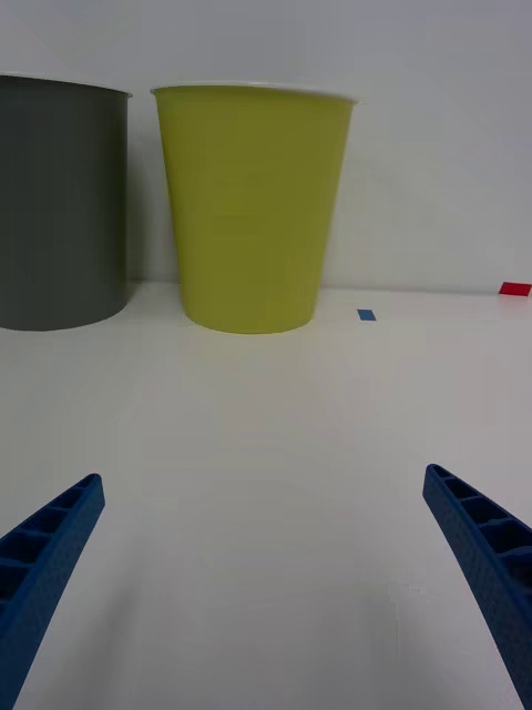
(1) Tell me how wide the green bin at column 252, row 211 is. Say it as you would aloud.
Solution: Seventeen centimetres.
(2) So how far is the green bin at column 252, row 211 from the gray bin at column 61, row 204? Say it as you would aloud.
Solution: Eighteen centimetres.
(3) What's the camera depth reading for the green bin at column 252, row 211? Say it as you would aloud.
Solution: Forty-one centimetres.
